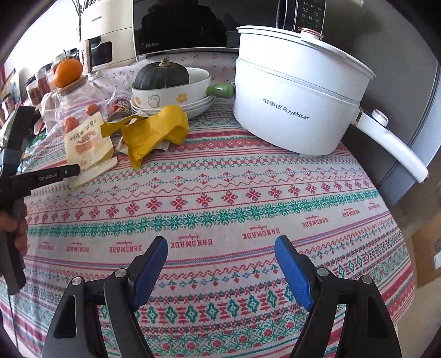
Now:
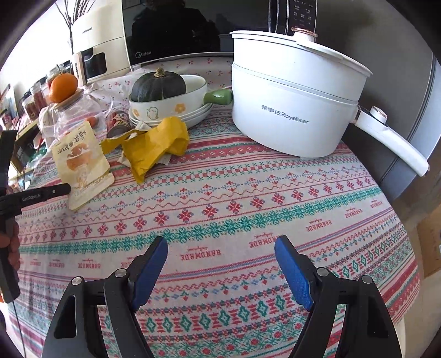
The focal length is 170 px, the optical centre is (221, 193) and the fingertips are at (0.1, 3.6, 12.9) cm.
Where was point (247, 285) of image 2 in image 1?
[238, 278]
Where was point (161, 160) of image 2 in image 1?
[159, 146]
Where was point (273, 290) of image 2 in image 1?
[265, 285]
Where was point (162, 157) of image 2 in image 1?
[160, 143]
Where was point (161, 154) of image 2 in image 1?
[159, 141]
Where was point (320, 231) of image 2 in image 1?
[316, 228]
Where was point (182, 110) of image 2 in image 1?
[183, 100]
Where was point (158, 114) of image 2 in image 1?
[159, 102]
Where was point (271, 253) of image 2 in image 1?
[264, 246]
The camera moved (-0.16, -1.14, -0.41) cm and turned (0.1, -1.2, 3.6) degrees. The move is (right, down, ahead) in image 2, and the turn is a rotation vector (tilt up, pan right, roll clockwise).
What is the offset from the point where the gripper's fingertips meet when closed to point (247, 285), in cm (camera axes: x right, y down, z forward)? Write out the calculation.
In image 1: (238, 278)
Lens distortion: too large to triangulate
Estimated depth ≈ 14.2 cm
Right of the camera ≈ 2.4 cm
Down from the camera ≈ 8.7 cm
From the fingertips = (right, down, depth) - fingertips = (2.4, 8.7, 14.2) - (0.1, 3.6, 12.9) = (2.3, 5.1, 1.3) cm
If I closed now, would that point be between the fingertips? no
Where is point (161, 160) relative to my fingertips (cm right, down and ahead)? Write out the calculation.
In image 1: (159, 146)
Lens distortion: small
Corrected for the turn = (159, 146) rotated by (-0.1, 1.2, -3.6) degrees = (160, 151)
Disparity in y = 151 - 160 = -9 px, too small to triangulate
Estimated depth ≈ 22.6 cm
Right of the camera ≈ -8.6 cm
Down from the camera ≈ -4.6 cm
From the fingertips = (right, down, depth) - fingertips = (-8.6, -4.6, 22.6) - (0.1, 3.6, 12.9) = (-8.7, -8.2, 9.7) cm
If I closed now, would that point be between the fingertips? no
